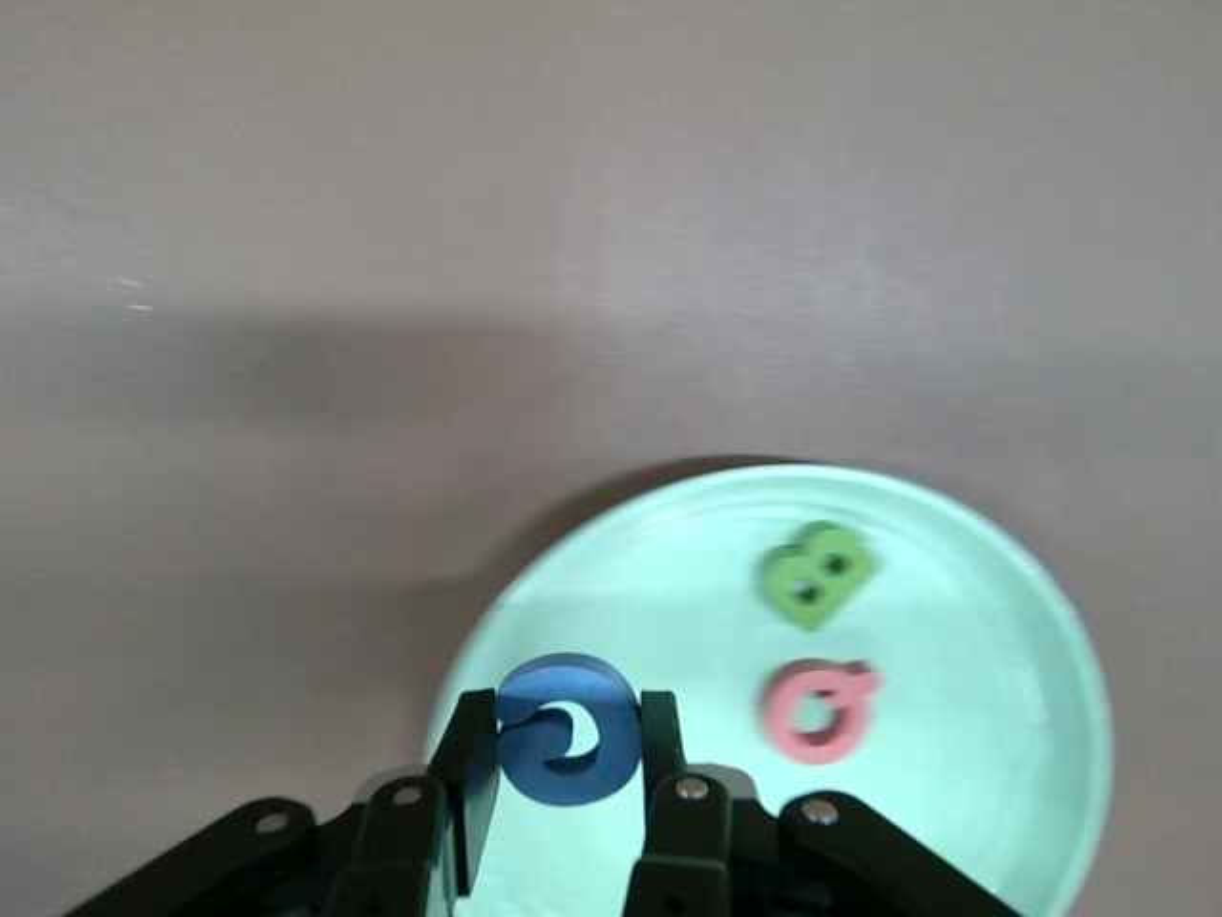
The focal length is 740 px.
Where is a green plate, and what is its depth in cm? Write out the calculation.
Position in the image: (982, 755)
Edge pixels: (522, 573), (1110, 739)
Size in the image = √((1110 - 522)² + (739 - 573)²) = 611 px
Real size ≈ 17.5 cm
Depth = focal length · real size / size in the image = 740 · 17.5 / 611 = 21.2 cm
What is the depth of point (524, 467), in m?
0.215
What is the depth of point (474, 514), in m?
0.217
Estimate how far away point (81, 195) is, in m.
0.197
